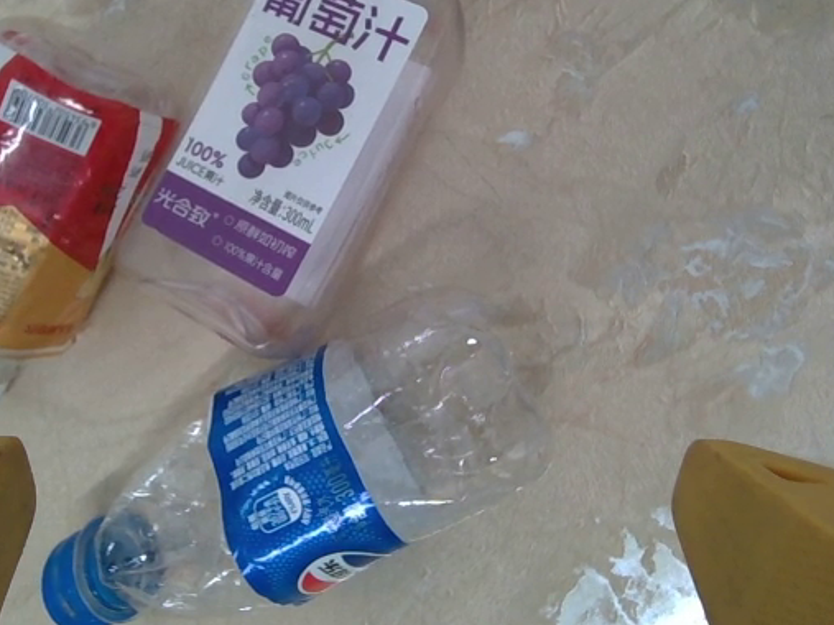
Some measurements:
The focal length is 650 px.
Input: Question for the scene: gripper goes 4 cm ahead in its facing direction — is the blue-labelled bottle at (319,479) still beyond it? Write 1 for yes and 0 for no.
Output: 1
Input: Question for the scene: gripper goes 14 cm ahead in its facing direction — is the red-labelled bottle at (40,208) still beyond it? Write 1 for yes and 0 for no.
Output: 0
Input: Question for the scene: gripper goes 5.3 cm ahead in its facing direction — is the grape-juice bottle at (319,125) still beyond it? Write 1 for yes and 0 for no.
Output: 1
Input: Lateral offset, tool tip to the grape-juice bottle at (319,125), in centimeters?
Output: left: 1.0 cm
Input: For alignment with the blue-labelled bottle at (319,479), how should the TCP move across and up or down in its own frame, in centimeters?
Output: left: 0.8 cm, then down: 5.6 cm
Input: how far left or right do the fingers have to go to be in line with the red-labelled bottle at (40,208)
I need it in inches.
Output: left: 3.6 in
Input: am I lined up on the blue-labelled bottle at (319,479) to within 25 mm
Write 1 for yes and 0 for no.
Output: 0
